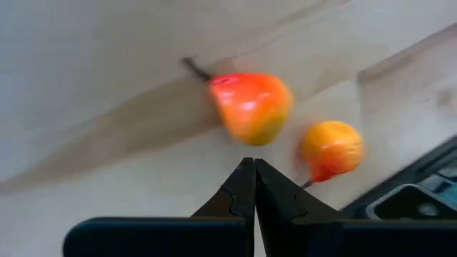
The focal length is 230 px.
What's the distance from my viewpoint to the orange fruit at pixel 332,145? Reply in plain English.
From where the picture was taken, the orange fruit at pixel 332,145 is about 11.3 centimeters away.
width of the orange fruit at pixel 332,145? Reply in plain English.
The orange fruit at pixel 332,145 is roughly 3.1 centimeters across.
